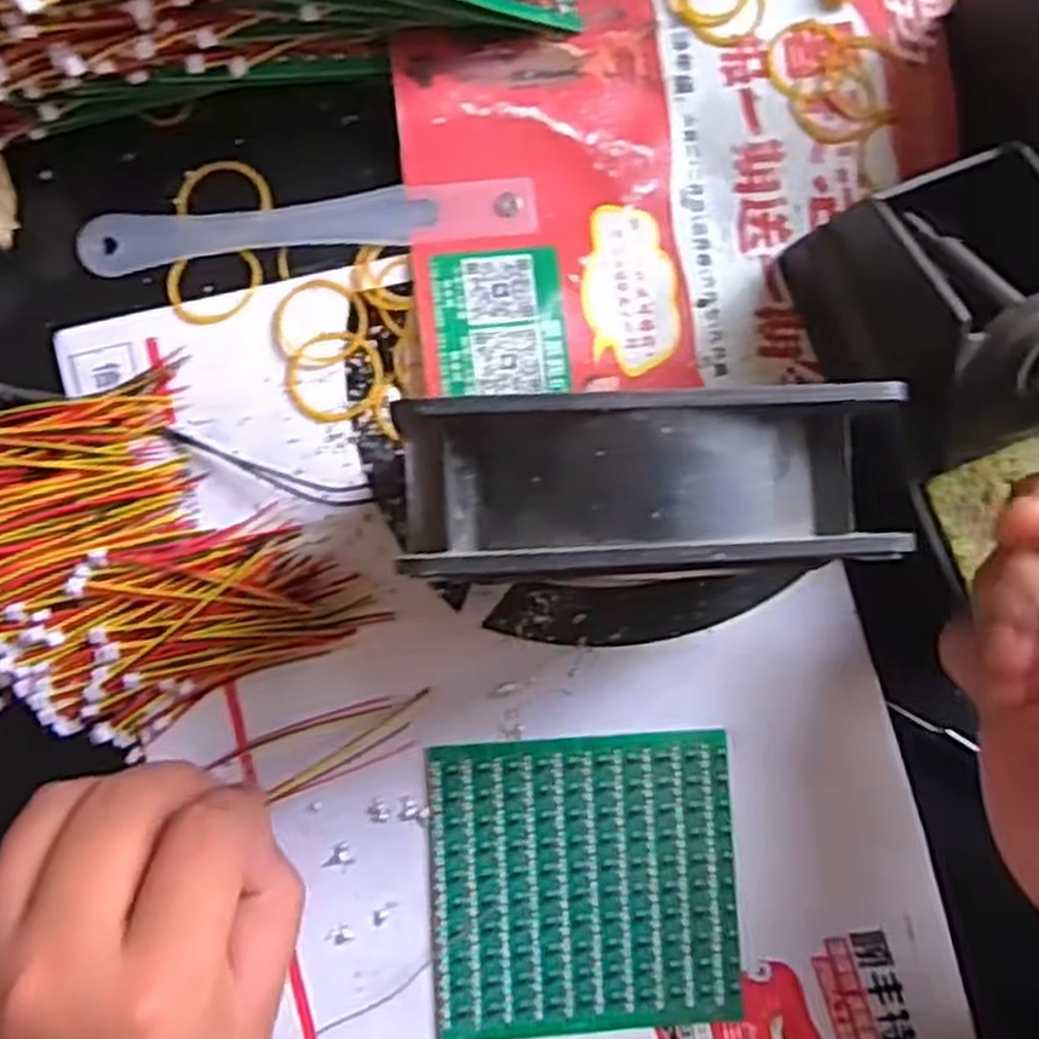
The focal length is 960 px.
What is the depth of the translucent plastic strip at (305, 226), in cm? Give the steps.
Edge pixels: (77, 249), (533, 206)
True size ~ 15.8 cm
Size in pixels = sqrt((533 - 77)**2 + (249 - 206)**2) = 458 px
Depth = focal length * true size / size in pixels = 960 * 15.8 / 458 = 33.1 cm
